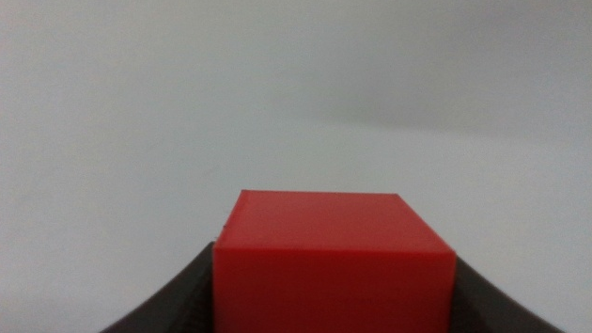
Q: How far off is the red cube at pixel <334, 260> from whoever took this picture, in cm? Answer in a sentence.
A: The red cube at pixel <334, 260> is at a depth of 10 cm.
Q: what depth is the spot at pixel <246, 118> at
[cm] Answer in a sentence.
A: The spot at pixel <246, 118> has a depth from the camera of 22 cm.
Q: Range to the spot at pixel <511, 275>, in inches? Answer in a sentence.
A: Relative to the camera, the spot at pixel <511, 275> sits at a depth of 9 in.
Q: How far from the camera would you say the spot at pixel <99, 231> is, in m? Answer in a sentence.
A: From where the picture was taken, the spot at pixel <99, 231> is about 0.22 m away.
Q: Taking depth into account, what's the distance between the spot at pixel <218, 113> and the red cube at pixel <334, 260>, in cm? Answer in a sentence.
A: As the crow flies, the spot at pixel <218, 113> to the red cube at pixel <334, 260> is 13 cm.
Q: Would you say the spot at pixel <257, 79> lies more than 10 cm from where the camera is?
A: Yep
